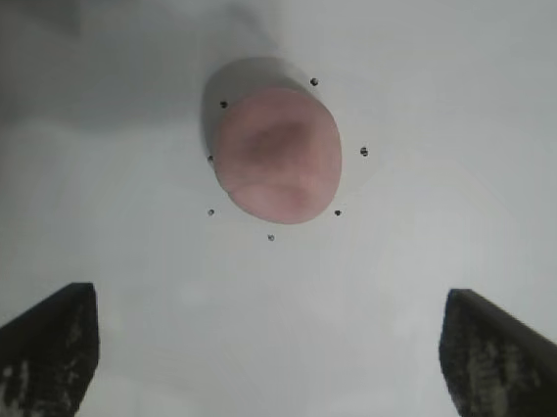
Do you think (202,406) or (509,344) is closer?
(509,344)

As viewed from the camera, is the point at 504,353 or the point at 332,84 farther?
the point at 332,84

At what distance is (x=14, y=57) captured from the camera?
0.803ft

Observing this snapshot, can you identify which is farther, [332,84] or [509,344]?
[332,84]

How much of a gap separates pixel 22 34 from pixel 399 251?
218 millimetres

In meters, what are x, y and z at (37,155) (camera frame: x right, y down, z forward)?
(-0.121, -0.027, 0.252)

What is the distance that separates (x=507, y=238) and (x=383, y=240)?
0.209ft

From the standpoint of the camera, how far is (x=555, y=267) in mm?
267

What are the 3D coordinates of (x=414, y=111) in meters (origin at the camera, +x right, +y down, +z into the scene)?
(0.068, -0.049, 0.252)

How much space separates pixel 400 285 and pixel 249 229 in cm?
8.5

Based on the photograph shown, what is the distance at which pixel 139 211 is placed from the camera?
258 millimetres

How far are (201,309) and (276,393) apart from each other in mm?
61

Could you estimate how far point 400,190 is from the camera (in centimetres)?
25.9

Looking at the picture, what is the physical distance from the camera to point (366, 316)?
270mm

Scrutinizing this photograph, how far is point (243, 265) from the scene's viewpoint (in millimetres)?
264

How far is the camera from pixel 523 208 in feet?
0.86

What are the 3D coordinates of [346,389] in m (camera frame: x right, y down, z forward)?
(0.036, 0.097, 0.276)

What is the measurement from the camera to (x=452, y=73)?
250 mm

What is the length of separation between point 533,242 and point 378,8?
14.3cm

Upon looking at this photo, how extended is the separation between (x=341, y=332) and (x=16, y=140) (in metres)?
0.19

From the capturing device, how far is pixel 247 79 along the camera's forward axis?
248 mm
